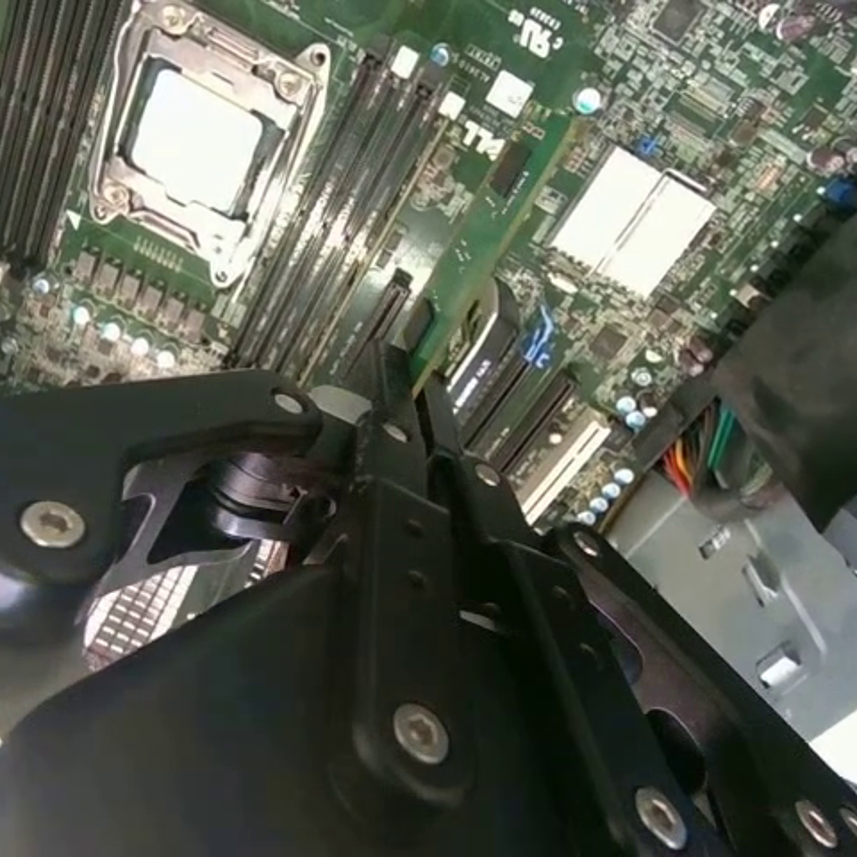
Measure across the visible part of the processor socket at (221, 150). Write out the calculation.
Actual size ≈ 7.7 cm
Edges: (104, 117), (296, 172)
Apparent size = √((296 - 104)² + (172 - 117)²) = 200 px
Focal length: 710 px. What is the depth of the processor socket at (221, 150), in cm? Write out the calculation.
Depth = focal length · actual size / apparent size = 710 · 7.7 / 200 = 27.3 cm
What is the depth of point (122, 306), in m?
0.314
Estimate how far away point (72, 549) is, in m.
0.072
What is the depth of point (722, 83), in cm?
24.2
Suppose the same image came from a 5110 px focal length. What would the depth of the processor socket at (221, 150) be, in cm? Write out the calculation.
Depth = focal length · actual size / apparent size = 5110 · 7.7 / 200 = 196.7 cm
